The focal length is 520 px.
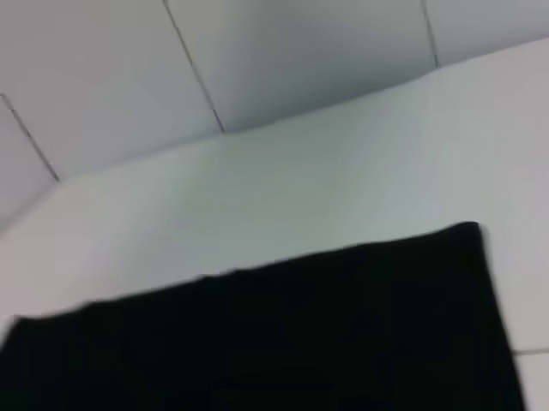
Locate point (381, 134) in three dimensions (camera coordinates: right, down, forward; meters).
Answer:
(0.136, -0.096, 0.692)

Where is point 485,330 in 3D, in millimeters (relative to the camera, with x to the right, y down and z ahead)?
(134, 81, 340)

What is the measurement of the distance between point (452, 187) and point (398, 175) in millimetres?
77

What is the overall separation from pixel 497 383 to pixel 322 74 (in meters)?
0.637

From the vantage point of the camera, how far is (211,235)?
0.623m

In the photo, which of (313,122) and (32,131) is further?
(32,131)

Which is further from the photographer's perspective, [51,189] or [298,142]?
[51,189]

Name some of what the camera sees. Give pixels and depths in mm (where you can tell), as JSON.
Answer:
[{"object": "shirt", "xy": [300, 333]}, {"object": "pale panelled wall", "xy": [300, 60], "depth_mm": 846}]

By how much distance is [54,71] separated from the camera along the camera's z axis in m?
0.947

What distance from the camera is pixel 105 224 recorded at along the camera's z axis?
78.9 centimetres

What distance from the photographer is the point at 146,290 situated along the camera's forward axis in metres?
0.563

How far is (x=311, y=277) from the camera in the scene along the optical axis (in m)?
0.452

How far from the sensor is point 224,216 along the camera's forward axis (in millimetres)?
656

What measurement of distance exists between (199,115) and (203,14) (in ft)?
0.584

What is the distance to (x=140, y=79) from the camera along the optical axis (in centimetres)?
92.3

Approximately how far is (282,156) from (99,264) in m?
0.293

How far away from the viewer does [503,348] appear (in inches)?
12.76

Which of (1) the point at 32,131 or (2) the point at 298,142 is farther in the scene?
(1) the point at 32,131
